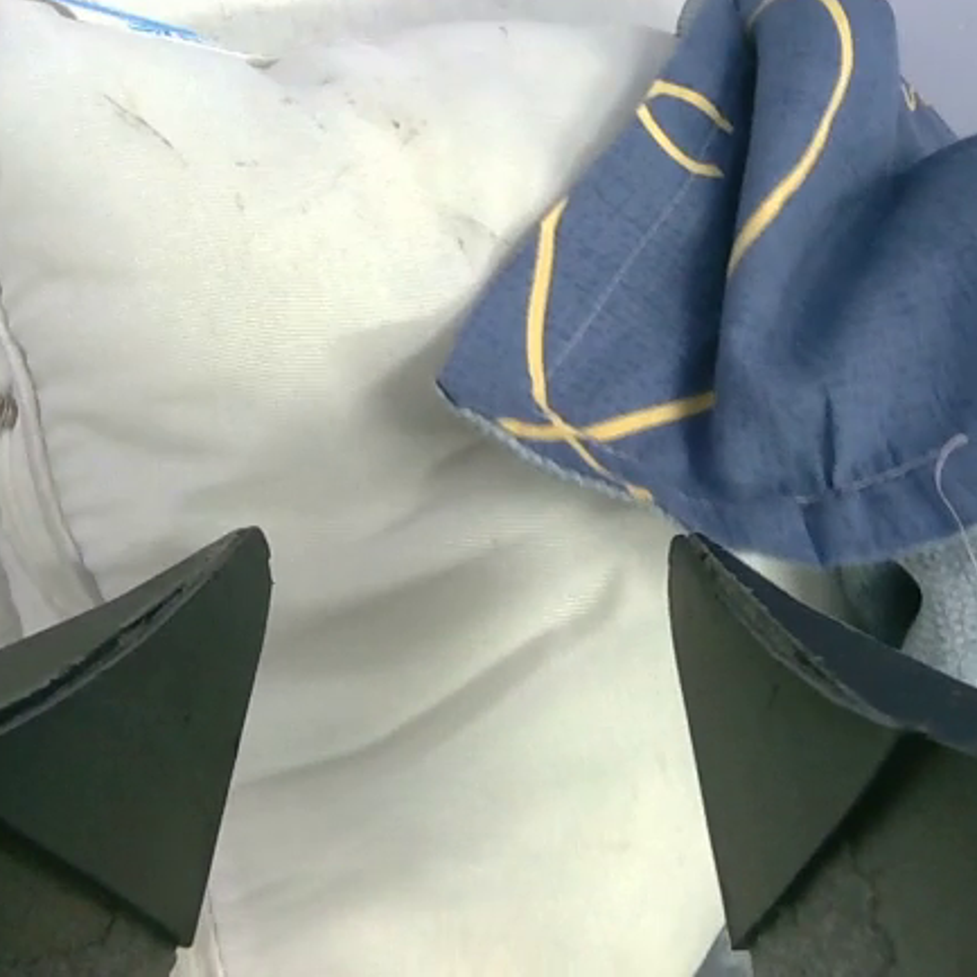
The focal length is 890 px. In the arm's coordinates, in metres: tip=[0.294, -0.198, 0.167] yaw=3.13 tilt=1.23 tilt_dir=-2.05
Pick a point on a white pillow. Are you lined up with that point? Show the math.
White pillow: pixel (224, 256)
Where the gripper would land if lowered vertically: (58, 551)
Offset right in the picture ≈ -0.021 m, ignoring height (the point only appears right of the landing spot because of the viewpoint)
Offset up in the picture ≈ 0.057 m
Picture right, in the arm's axes = (cos(yaw), sin(yaw)) = (cos(3.13), sin(3.13)) = (-1.000, 0.012)
Picture up, in the arm's axes = (-sin(yaw), cos(yaw)) = (-0.012, -1.000)
Move = offset right * picture right + offset up * picture up = -0.021 * (-1.000, 0.012) + 0.057 * (-0.012, -1.000) = (0.020, -0.057) m
Goal = tip + move = (0.294, -0.198) + (0.020, -0.057) = (0.314, -0.255) m
Length of the move = sqrt(0.020^2 + (-0.057)^2) = 0.060 m
Lined up (within 0.02 m)? 0.060 >= 0.02, so no
